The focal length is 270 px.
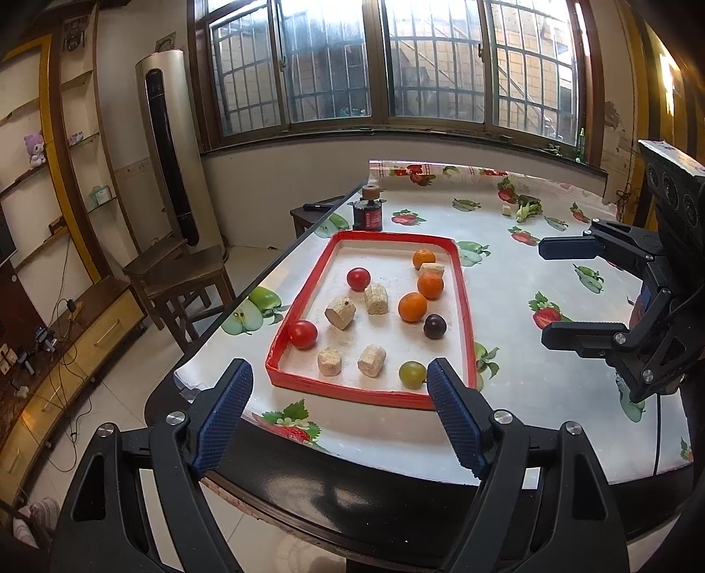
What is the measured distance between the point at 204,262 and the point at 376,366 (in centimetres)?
107.4

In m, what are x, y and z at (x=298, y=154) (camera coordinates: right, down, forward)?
(-0.251, -0.859, 1.565)

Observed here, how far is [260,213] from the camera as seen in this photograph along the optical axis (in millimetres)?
1943

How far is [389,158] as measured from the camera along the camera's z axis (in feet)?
4.58

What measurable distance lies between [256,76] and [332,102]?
665 millimetres

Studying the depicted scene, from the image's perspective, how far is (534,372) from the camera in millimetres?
236

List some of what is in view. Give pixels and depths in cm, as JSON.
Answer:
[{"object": "cork lid", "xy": [371, 191], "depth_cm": 47.8}, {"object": "dark plum", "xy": [435, 326], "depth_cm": 28.8}, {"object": "red-rimmed tray", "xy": [466, 304], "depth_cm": 29.9}, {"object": "green vegetable scrap", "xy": [527, 210], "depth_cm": 53.7}, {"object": "green grape", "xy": [412, 373], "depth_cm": 24.0}]

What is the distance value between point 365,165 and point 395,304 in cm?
135.2

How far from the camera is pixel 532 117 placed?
1062mm

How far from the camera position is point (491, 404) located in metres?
0.22

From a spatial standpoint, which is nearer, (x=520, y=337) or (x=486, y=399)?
(x=486, y=399)

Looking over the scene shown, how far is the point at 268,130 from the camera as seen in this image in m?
1.63

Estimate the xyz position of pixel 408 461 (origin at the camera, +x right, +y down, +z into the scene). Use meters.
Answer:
(0.059, 0.145, 0.189)

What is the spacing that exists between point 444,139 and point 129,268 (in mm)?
1863

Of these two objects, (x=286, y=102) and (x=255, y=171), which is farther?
(x=255, y=171)

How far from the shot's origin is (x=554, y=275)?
36.6 centimetres

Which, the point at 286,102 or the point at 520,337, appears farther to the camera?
the point at 286,102

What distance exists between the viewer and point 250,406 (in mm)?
242
